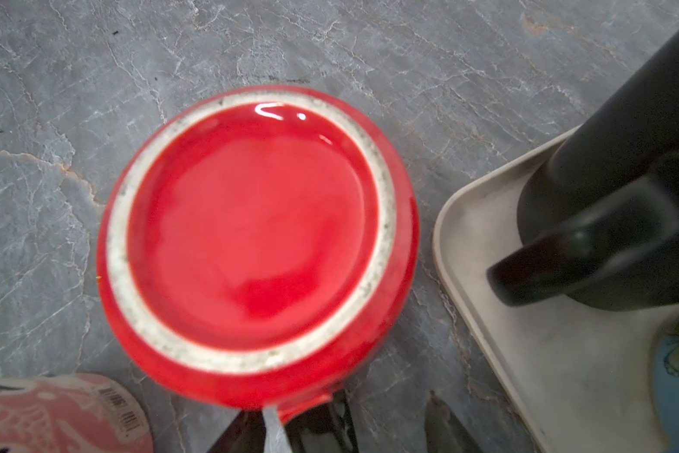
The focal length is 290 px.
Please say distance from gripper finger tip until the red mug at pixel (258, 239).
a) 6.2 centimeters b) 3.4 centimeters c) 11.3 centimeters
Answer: a) 6.2 centimeters
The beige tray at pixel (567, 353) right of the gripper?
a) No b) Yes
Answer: b) Yes
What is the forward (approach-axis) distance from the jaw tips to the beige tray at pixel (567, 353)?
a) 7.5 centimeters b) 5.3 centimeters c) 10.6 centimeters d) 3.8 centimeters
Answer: d) 3.8 centimeters
